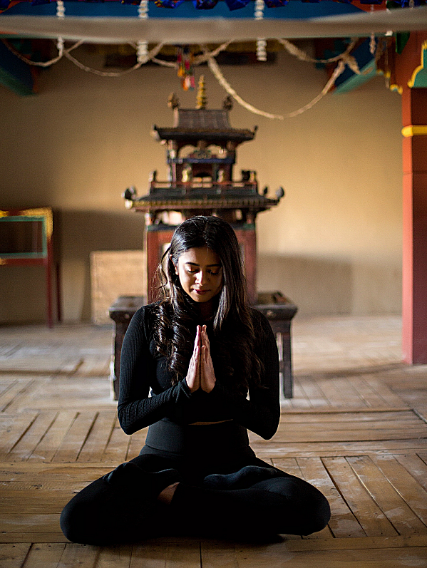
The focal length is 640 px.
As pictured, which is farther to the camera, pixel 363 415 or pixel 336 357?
pixel 336 357

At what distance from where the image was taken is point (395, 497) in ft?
7.27

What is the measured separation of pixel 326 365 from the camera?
4359 millimetres

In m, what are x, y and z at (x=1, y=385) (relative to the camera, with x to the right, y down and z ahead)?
(-1.28, 0.61, 3.87)

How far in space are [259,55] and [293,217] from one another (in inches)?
102

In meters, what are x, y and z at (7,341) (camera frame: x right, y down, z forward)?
(-1.71, 0.48, 5.34)

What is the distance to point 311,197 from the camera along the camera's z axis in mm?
6645

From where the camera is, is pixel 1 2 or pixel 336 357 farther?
pixel 336 357

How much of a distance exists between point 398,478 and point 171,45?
456 centimetres

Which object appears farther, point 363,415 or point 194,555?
point 363,415

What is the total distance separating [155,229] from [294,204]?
10.7 feet

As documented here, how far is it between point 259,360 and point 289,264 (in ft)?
15.7

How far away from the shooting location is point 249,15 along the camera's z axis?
4.26m

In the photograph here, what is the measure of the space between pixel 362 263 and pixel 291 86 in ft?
6.41

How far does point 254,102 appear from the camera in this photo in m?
6.49

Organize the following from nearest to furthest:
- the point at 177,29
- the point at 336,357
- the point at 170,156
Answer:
the point at 177,29 < the point at 170,156 < the point at 336,357

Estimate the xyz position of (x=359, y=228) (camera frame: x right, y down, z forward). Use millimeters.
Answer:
(1523, -579, 6703)

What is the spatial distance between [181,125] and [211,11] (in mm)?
1000

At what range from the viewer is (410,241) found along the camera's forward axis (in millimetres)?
4305

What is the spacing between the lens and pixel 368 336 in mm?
5438

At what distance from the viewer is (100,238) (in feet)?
21.4

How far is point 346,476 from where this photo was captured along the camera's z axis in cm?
242

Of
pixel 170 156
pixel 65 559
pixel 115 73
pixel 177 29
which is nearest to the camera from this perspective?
pixel 65 559
